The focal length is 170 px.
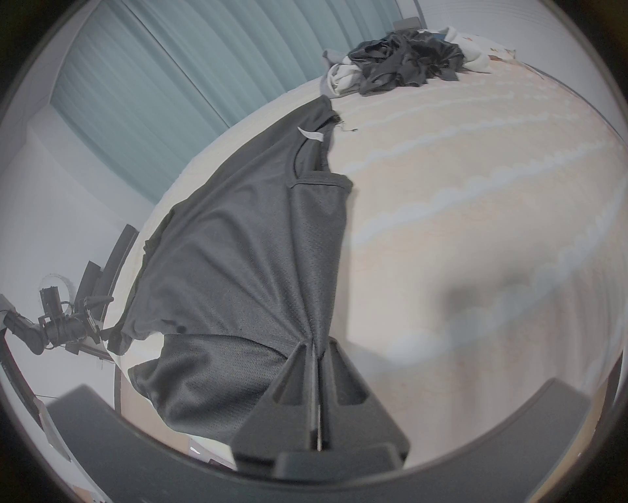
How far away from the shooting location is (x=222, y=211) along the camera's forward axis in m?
0.209

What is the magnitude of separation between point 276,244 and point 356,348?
9.6 cm

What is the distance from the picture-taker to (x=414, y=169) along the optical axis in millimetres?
118

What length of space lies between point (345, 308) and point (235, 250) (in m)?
0.123

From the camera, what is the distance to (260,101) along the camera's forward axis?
1087mm

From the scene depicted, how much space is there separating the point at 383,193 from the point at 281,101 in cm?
87.4

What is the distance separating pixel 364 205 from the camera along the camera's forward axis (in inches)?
4.79

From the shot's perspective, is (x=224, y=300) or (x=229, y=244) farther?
(x=229, y=244)

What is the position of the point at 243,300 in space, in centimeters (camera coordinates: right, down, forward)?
(-5.8, 4.0, 13.2)

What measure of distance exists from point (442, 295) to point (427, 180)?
0.085 meters

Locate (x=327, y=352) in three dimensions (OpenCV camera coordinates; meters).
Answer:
(0.007, 0.048, 0.075)

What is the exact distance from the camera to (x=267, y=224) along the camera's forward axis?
15.4cm

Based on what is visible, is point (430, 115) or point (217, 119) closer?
point (430, 115)

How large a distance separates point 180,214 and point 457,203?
42.2 cm

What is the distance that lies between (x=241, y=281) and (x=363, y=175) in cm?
14.2

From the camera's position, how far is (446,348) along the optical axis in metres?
0.060

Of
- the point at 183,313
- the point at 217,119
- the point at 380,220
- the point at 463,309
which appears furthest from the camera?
the point at 217,119

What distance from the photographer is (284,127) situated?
0.248 meters

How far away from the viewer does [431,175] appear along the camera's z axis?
10.8 cm

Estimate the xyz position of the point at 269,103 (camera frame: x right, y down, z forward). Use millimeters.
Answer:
(-265, -894, 803)

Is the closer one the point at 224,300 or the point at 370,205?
the point at 370,205

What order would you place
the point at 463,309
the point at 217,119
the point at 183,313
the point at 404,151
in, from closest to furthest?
the point at 463,309
the point at 404,151
the point at 183,313
the point at 217,119

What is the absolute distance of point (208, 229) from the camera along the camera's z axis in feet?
0.681
